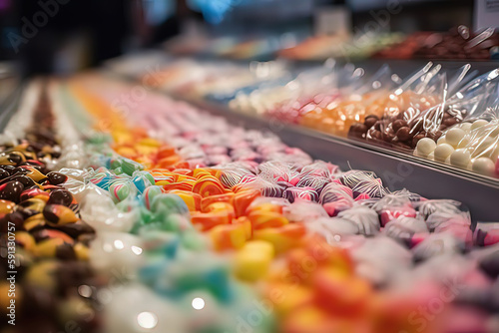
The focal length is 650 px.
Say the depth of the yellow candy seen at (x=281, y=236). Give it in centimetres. 30.7 cm
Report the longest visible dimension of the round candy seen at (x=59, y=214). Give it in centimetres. 1.7 cm
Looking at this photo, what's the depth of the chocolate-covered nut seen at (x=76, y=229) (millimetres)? 317 mm
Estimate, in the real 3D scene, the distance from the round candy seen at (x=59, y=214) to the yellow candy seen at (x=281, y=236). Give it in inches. 4.4 in
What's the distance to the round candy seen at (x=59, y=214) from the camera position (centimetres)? 32.2 cm
